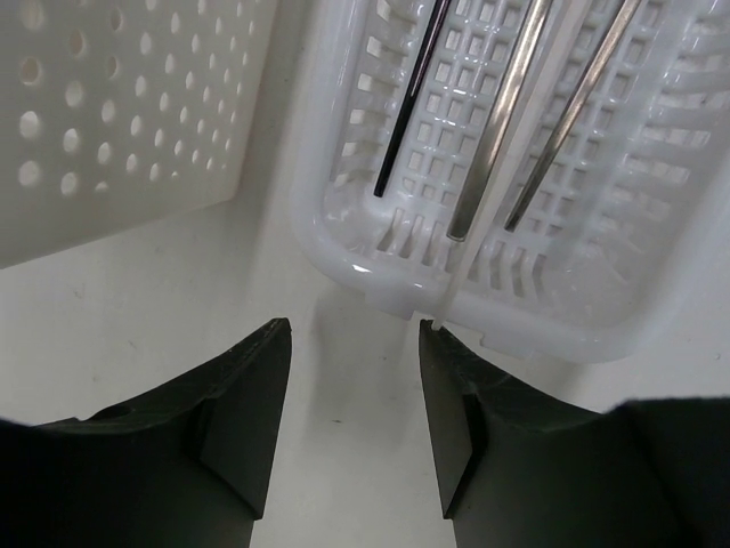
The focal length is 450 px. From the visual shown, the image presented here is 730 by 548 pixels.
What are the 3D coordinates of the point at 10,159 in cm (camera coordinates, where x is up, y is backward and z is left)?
(2.1, -7.5, 6.1)

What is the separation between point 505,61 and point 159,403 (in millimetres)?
129

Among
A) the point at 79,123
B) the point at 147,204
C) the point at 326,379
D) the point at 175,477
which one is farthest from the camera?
the point at 326,379

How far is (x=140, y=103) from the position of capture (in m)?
0.098

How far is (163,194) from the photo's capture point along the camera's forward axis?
0.120 meters

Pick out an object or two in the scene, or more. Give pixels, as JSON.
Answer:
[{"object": "low mesh basket tray", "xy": [343, 234]}]

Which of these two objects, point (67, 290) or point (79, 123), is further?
point (67, 290)

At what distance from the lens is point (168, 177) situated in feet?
0.387

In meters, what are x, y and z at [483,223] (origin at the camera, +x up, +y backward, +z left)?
(0.019, -0.145, -0.037)

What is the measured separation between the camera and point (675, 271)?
0.386 ft

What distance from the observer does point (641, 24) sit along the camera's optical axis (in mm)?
123

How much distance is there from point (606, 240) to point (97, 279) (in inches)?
8.09

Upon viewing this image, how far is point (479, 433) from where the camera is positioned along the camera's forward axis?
6.9 cm

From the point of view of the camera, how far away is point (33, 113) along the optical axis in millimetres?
76

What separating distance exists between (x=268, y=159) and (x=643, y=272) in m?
0.128

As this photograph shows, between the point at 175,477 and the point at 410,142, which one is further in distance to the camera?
the point at 410,142

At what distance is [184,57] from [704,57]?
13.8 cm

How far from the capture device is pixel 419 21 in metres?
0.134
